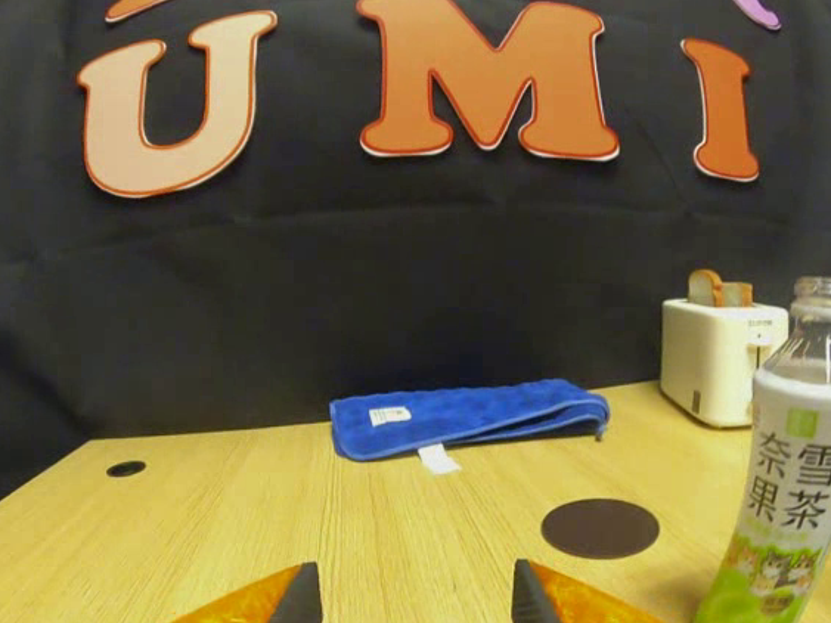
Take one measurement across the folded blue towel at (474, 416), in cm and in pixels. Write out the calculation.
Actual span ≈ 34.7 cm
Opposite edges: (333, 431), (607, 403)
Span in the image = √((607 - 333)² + (431 - 403)²) = 275 px
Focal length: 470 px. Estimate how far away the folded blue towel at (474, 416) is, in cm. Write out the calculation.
Distance = focal length × actual span / span in the image = 470 × 34.7 / 275 = 59.3 cm
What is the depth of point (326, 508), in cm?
43.4
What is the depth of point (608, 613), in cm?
10.1
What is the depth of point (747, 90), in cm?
45.0
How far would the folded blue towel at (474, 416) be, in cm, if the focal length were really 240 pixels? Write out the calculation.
Distance = focal length × actual span / span in the image = 240 × 34.7 / 275 = 30.3 cm
